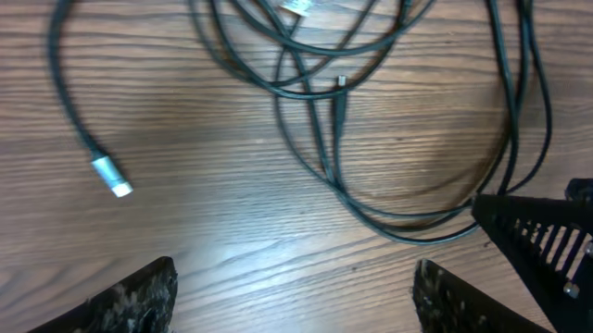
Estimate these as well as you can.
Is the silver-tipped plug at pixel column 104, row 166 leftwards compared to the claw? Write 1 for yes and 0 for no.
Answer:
1
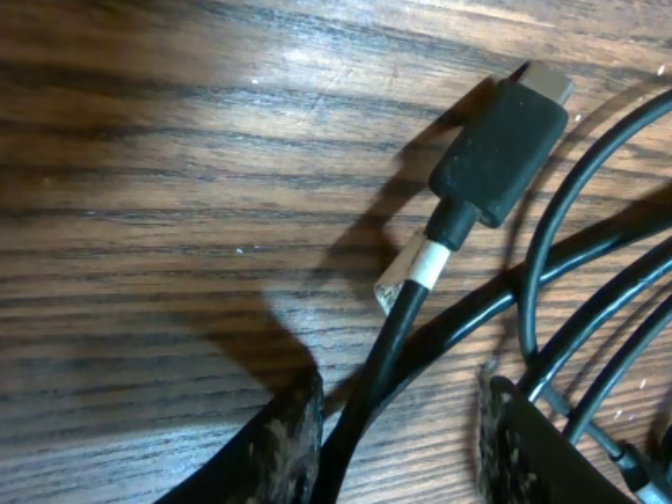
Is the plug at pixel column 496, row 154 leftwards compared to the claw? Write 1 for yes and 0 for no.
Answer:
0
